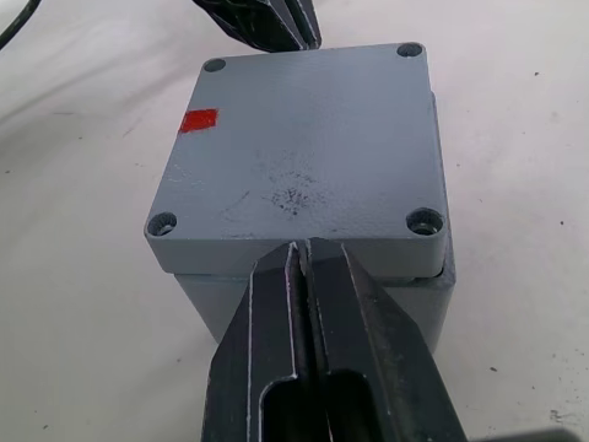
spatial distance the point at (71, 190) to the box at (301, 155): 13.7 cm
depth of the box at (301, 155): 11.8 cm
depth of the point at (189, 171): 11.9 cm
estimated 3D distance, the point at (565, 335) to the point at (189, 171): 11.8 cm
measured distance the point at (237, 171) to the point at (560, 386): 10.6 cm
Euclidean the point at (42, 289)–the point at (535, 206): 18.6 cm
